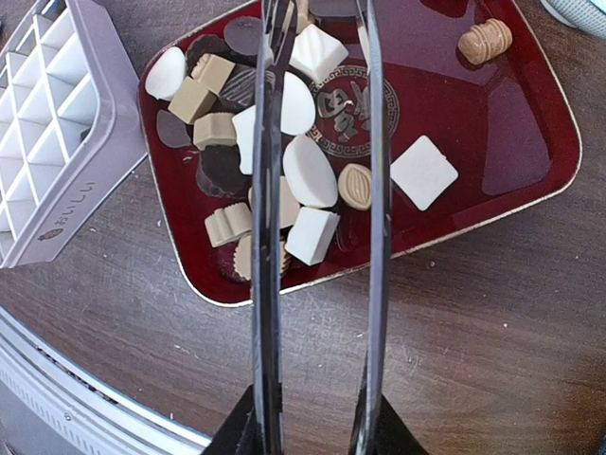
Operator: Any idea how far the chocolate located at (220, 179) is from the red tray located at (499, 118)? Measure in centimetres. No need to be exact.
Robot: 16 cm
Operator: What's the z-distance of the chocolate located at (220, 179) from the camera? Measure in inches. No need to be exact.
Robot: 6 in
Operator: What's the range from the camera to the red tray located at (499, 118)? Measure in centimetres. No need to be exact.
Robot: 15 cm
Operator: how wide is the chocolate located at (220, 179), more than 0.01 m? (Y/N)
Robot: Y
